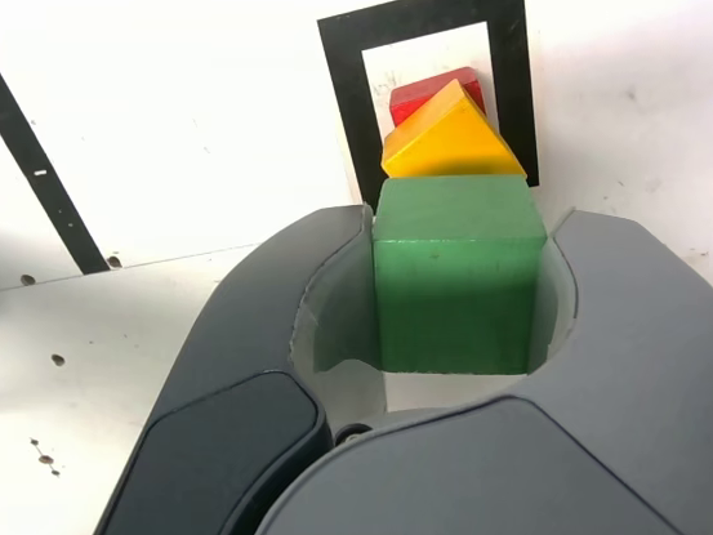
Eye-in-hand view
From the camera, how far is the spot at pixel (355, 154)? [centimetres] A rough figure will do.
27 centimetres
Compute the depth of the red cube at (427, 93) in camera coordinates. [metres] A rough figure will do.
0.22 metres
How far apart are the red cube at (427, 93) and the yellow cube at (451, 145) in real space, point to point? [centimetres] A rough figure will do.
5 centimetres
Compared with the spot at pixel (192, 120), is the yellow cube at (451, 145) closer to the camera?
yes
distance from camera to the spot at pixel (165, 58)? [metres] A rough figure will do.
0.26 metres
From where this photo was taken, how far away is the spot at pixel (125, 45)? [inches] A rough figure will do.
10 inches
